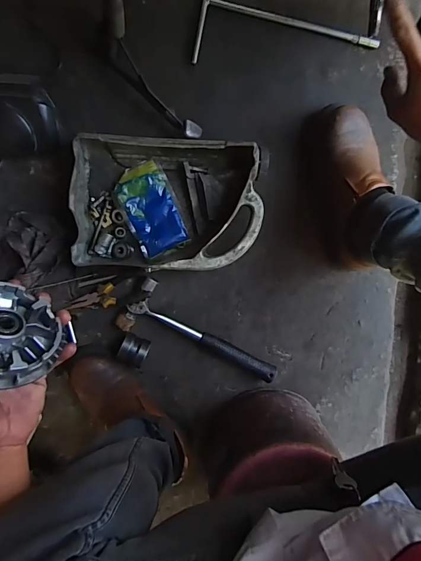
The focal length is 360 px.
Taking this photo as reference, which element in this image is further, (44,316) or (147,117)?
(147,117)

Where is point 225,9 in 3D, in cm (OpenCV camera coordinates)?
(2.4, -45.2, 59.6)

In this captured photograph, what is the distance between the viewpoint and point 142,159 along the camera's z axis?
62.2 centimetres

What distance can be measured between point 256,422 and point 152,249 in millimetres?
349

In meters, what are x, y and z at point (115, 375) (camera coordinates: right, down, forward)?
(-0.169, 0.168, 0.635)

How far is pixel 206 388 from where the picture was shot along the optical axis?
707mm

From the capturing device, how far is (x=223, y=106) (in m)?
0.63

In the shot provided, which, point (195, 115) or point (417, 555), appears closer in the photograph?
point (417, 555)

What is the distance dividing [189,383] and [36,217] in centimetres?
41.2

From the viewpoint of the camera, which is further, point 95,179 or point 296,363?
point 296,363

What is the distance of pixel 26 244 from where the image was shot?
1.953 ft

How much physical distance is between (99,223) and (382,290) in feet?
1.80

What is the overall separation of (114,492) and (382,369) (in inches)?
23.03

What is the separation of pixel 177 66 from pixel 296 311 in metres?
0.48

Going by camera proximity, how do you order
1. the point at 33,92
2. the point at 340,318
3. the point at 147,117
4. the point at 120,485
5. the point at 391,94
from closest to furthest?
1. the point at 120,485
2. the point at 391,94
3. the point at 33,92
4. the point at 147,117
5. the point at 340,318

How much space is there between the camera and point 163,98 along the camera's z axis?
23.96 inches

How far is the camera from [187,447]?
2.373ft

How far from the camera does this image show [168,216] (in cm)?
62.8

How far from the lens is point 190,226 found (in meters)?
0.64

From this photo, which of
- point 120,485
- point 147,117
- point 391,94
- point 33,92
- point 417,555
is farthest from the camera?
point 147,117

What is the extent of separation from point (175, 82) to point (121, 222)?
0.832 feet

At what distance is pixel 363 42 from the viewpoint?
617 millimetres

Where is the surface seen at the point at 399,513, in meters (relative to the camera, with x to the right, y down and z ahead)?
(0.137, 0.168, 0.258)
